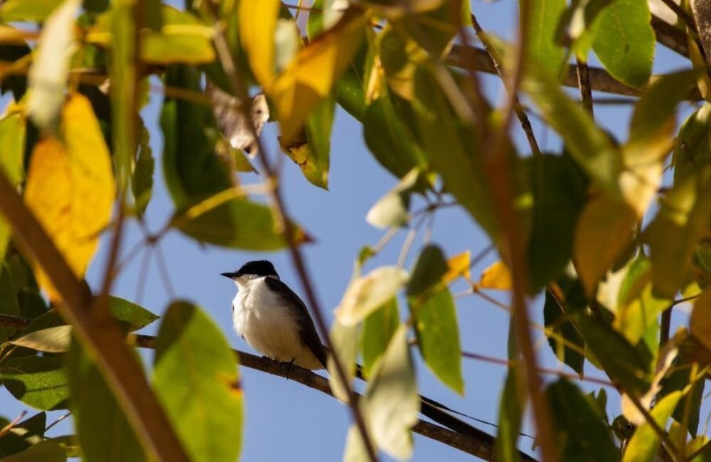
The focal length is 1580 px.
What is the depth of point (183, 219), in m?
0.871
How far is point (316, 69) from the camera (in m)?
0.868
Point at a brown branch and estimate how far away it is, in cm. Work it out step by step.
Position in the image: (289, 226)
Endpoints: (207, 2), (374, 460)
Apparent span = sqrt((374 - 207)^2 + (460 - 2)^2) = 487 px
True span ≈ 25.3 cm
Depth = focal length * true span / apparent span = 1580 * 25.3 / 487 = 82.1 cm
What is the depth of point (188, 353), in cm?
91.8
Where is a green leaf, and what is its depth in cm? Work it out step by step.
Position in the image: (454, 152)
Endpoints: (417, 71), (495, 240)
Apparent span = sqrt((495 - 417)^2 + (240 - 71)^2) = 186 px
True span ≈ 10.3 cm
Depth = focal length * true span / apparent span = 1580 * 10.3 / 186 = 87.5 cm
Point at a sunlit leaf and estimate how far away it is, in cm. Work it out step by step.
Position in the image: (72, 187)
Endpoints: (55, 299), (77, 94)
Apparent span = sqrt((77 - 55)^2 + (299 - 94)^2) = 206 px
True span ≈ 11.8 cm
Depth = focal length * true span / apparent span = 1580 * 11.8 / 206 = 90.5 cm
